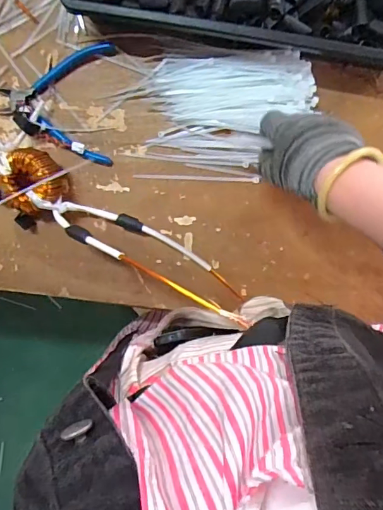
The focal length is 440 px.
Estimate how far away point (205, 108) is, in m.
0.48
